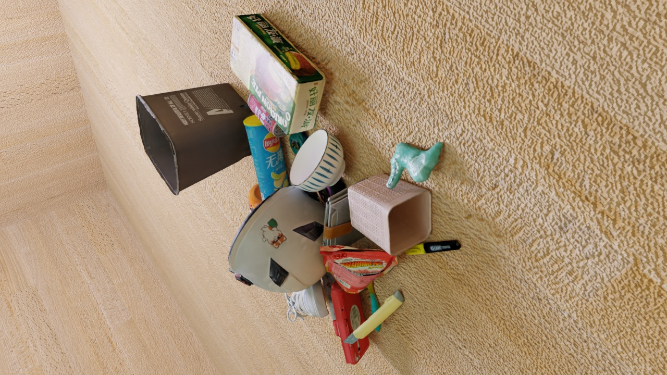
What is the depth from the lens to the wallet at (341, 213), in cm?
85.6
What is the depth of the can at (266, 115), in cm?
96.3
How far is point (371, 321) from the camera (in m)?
0.93
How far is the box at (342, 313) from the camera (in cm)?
103.2
